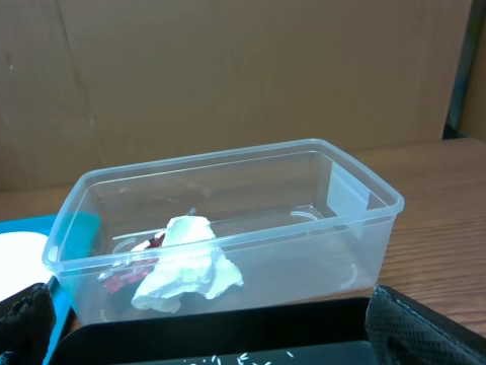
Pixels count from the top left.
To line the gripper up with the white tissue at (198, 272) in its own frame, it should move 1 centimeter left and 12 centimeters down.
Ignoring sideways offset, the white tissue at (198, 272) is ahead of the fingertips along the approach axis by 16 centimeters.
